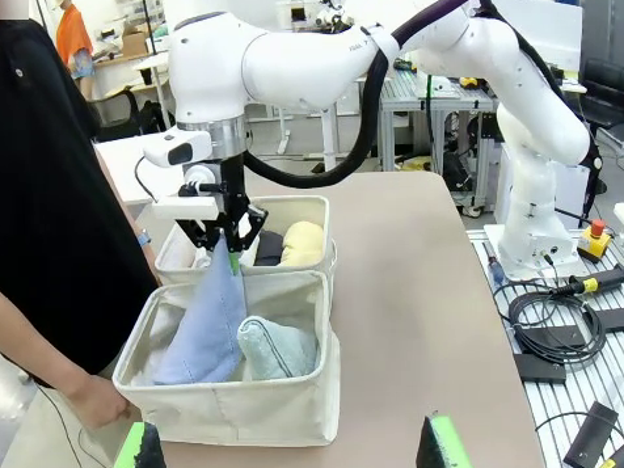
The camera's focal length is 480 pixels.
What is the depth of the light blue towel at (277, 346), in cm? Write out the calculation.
Physical size ~ 6.5 cm
Edge pixels: (277, 324), (277, 378)
Apparent size = 378 - 324 = 54 px
Distance = focal length * physical size / apparent size = 480 * 6.5 / 54 = 57.8 cm
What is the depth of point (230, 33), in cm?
48.1
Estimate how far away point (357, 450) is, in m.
0.609
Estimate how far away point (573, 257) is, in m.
1.031
